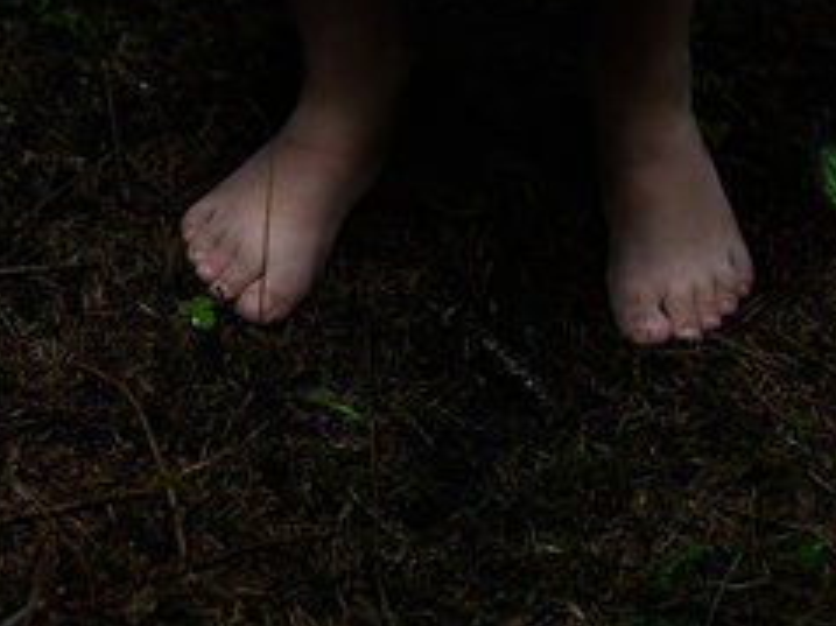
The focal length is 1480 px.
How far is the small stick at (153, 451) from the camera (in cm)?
131.5
